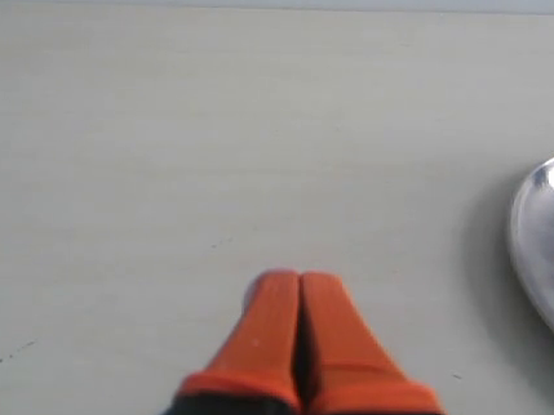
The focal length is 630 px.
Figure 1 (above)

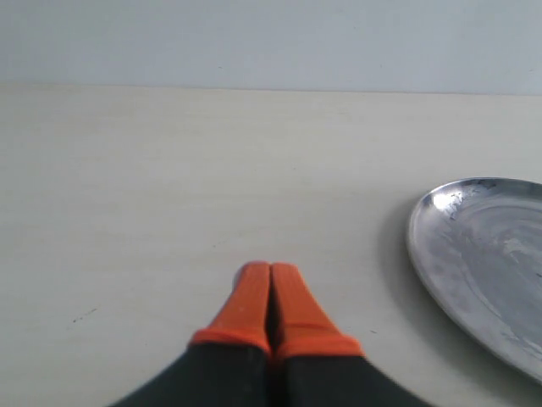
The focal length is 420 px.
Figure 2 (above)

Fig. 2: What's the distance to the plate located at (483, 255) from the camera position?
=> ~0.375 m
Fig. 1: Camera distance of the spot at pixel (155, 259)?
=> ~0.368 m
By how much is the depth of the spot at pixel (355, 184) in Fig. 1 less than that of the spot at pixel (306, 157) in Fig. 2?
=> 0.081 m
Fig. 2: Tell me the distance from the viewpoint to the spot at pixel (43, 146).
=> ~0.497 m
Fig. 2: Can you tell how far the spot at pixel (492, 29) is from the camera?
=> ~0.640 m
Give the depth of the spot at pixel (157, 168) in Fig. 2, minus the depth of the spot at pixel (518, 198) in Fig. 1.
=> 0.073 m
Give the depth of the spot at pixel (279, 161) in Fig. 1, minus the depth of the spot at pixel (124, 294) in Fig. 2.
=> 0.120 m
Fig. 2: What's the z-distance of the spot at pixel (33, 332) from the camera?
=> ~0.295 m
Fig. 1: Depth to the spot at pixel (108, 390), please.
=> ~0.305 m
